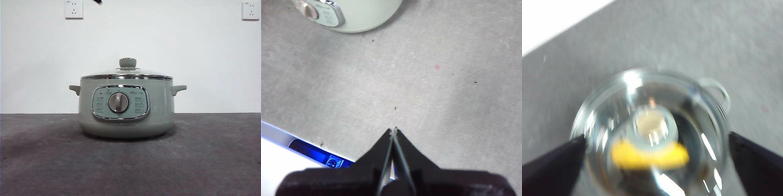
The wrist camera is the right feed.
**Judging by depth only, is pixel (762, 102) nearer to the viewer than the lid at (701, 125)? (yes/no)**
No.

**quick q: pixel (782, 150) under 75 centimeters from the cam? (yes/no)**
Yes.

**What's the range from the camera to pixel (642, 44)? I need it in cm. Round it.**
58 centimeters.

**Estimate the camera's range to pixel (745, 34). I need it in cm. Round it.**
58 centimeters.

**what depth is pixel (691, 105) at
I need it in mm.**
394 millimeters.

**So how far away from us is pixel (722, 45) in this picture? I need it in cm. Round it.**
57 centimeters.

